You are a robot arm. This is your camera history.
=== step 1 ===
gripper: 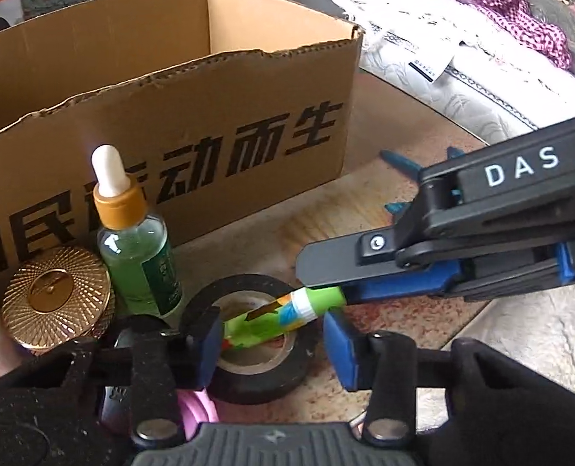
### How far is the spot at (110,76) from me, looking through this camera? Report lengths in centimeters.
Its depth is about 33.7 cm.

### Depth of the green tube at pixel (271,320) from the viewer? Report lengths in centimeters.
Looks like 17.5 cm.

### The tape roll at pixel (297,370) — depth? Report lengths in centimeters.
The tape roll at pixel (297,370) sits about 17.5 cm away.

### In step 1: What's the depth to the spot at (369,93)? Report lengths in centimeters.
The spot at (369,93) sits about 39.7 cm away.

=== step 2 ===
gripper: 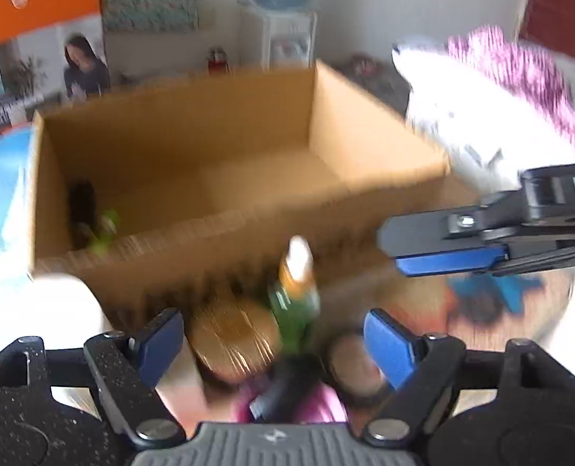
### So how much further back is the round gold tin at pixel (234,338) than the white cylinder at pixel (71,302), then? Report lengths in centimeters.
Something like 6.9 cm.

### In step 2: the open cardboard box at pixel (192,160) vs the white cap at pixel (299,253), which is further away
The open cardboard box is further away.

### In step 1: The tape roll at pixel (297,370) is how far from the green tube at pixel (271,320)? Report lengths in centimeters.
They're about 2.7 cm apart.

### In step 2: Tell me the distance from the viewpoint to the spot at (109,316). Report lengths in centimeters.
Close to 22.8 cm.

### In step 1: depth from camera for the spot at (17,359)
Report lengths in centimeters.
Somewhere near 14.3 cm.

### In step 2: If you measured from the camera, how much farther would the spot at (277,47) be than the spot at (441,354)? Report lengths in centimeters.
That's about 153.7 cm.

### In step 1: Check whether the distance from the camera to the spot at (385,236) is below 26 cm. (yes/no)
yes

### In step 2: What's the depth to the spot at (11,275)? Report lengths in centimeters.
Approximately 31.8 cm.

